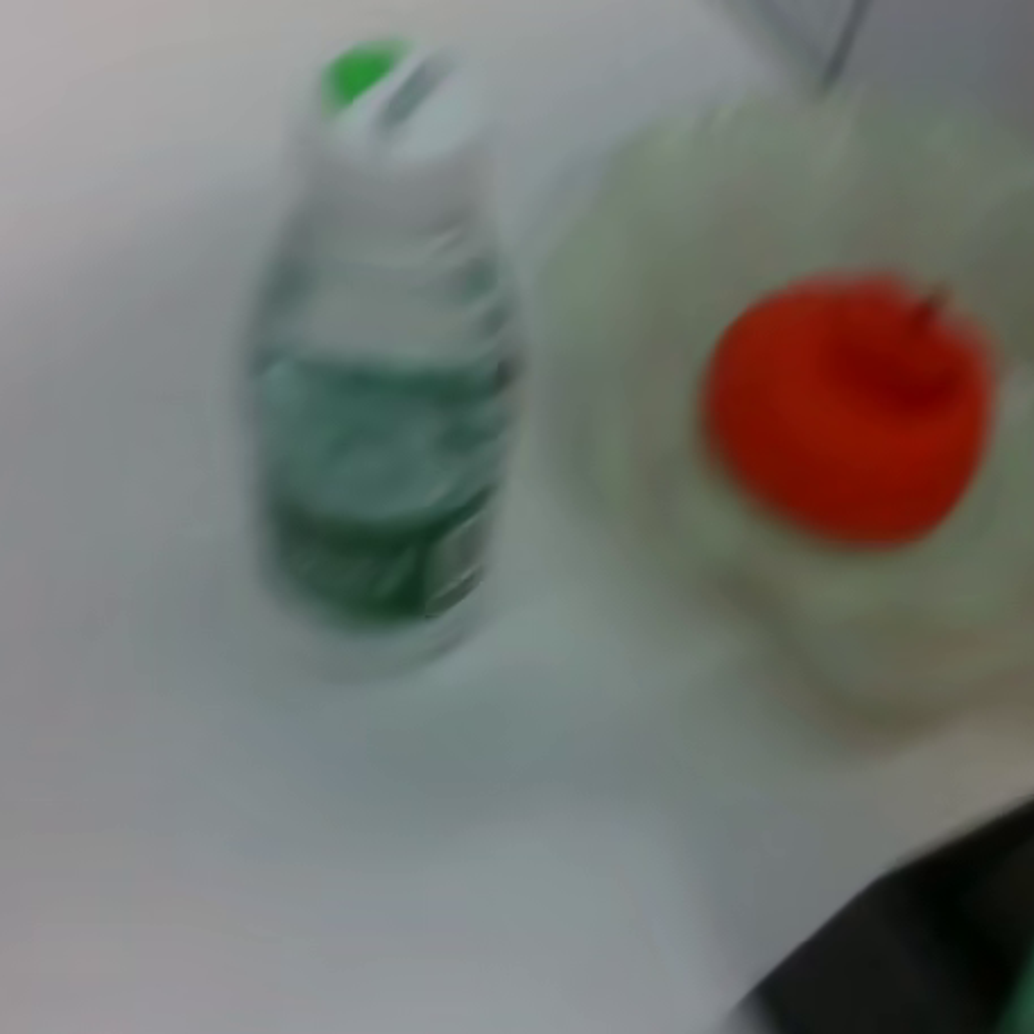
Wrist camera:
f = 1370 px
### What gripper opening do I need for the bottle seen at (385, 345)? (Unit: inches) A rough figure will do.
Roughly 2 inches.

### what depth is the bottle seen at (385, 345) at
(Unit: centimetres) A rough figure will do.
Roughly 26 centimetres.

